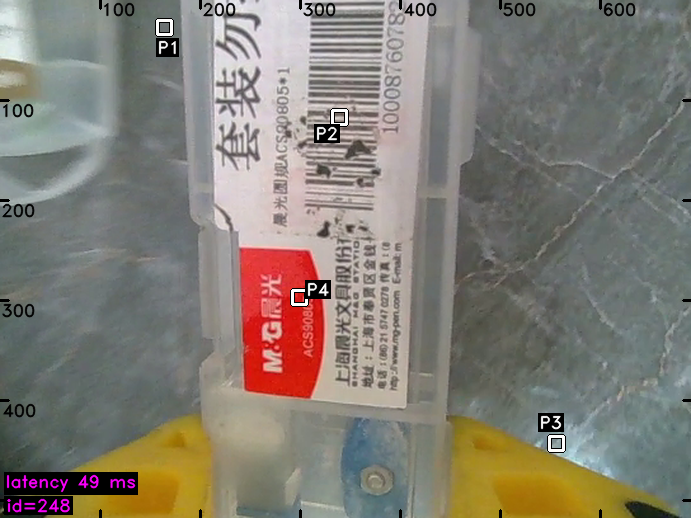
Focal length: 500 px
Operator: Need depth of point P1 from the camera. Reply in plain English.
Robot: Point P1 lies at roughly 11.6 centimetres from the camera.
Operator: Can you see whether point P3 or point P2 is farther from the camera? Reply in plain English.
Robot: When point P3 and point P2 are compared by camera distance, the farther is point P3.
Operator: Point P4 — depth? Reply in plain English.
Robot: Point P4 is at a depth of 7.2 centimetres.
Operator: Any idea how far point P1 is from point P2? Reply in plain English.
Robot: A straight line from point P1 to point P2 would be 7.5 centimetres long.
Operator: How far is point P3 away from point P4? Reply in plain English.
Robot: Point P4 lies at a distance from point P3 of about 7.6 centimetres.
